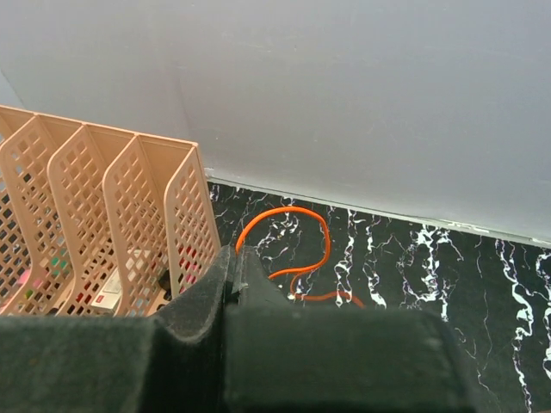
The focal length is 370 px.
Operator: What's the z-distance of the spot at pixel column 414, row 288 from the camera? Tell me briefly.
Robot: About 0.618 m from the camera.
Operator: distance camera the spot at pixel column 394, row 143
Tell me briefly.
Robot: About 0.627 m.
Operator: Which object lies further away from the lens, the spot at pixel column 269, row 140 or the spot at pixel column 164, row 38? Tell me briefly.
Robot: The spot at pixel column 269, row 140 is further away.
Operator: Determine the distance from the spot at pixel column 394, row 143 to the spot at pixel column 414, row 288. Tell me briefly.
Robot: approx 0.241 m
Operator: The spot at pixel column 419, row 181 is how far from the camera? Tell me briefly.
Robot: Roughly 0.671 m.
